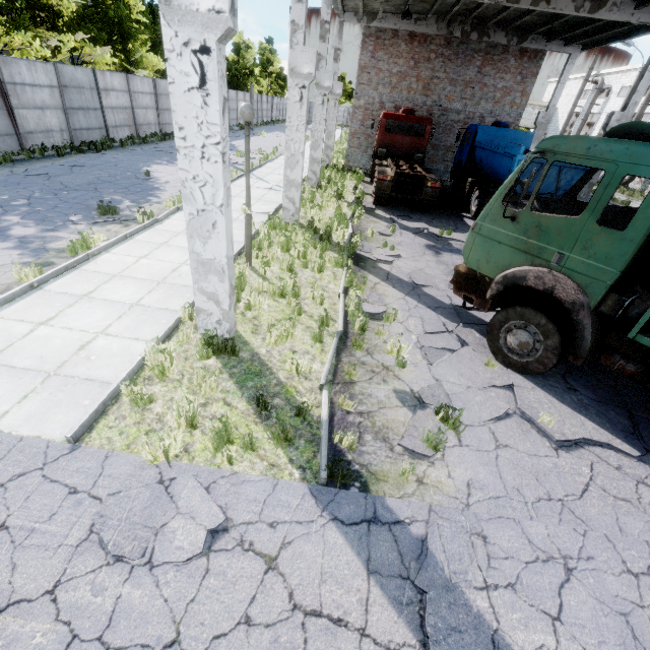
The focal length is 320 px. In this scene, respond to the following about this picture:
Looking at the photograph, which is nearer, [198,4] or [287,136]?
[198,4]

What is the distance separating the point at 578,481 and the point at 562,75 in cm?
2397

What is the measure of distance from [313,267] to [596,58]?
5774 centimetres

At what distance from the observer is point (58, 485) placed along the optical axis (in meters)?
3.43

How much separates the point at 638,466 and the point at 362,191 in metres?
14.6

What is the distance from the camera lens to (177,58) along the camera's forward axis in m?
3.69

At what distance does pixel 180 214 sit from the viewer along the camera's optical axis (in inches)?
432

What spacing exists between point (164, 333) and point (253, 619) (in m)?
4.19

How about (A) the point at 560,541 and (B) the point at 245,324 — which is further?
(B) the point at 245,324

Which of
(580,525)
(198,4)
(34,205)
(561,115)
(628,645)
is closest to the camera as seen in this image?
(628,645)

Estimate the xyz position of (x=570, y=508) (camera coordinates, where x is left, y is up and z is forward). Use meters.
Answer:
(-2.95, -2.21, 3.91)

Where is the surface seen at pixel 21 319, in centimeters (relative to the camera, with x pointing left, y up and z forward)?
(519, 10, 557)

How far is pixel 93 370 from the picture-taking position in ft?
15.8

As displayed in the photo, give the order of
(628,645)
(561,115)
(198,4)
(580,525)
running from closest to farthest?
(628,645) → (198,4) → (580,525) → (561,115)

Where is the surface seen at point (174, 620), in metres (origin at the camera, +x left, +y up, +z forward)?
(1.24, -2.43, 2.68)

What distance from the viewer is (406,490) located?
3855 mm

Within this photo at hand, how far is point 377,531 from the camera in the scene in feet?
11.3

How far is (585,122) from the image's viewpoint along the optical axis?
4181 centimetres

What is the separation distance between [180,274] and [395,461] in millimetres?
6168

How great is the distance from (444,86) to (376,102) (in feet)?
13.6

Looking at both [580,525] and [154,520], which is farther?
[580,525]

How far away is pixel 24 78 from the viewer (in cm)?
1438

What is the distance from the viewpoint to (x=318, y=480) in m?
3.82
